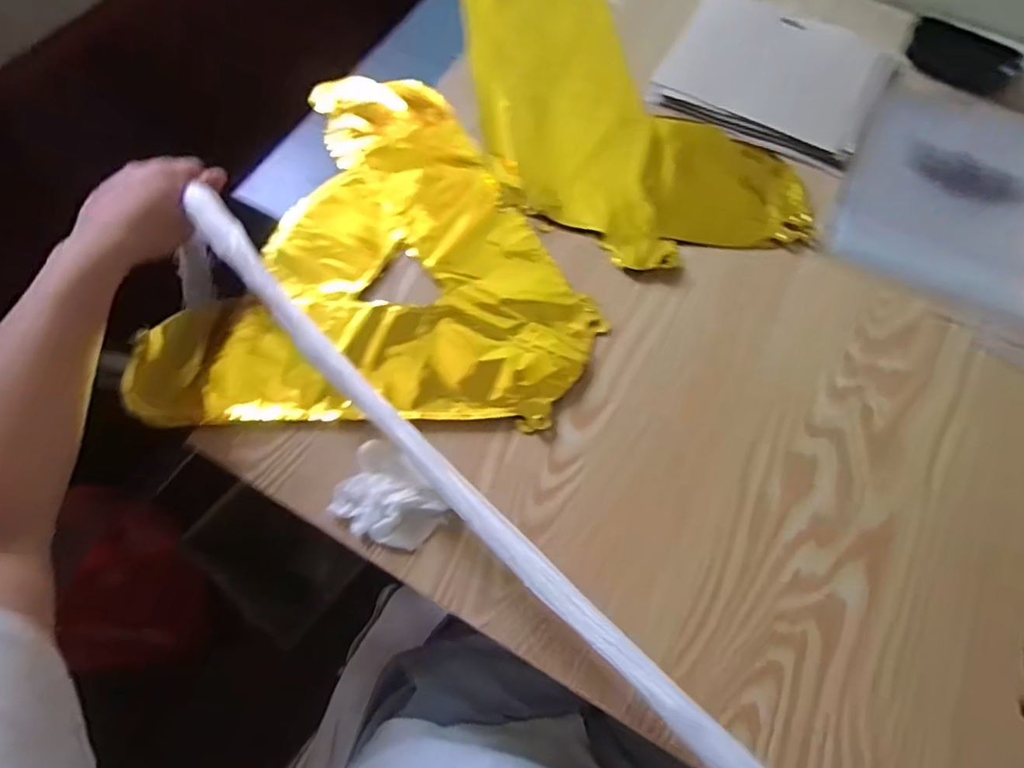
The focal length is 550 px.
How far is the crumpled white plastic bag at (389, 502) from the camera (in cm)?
38.8
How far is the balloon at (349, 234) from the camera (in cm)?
49.1
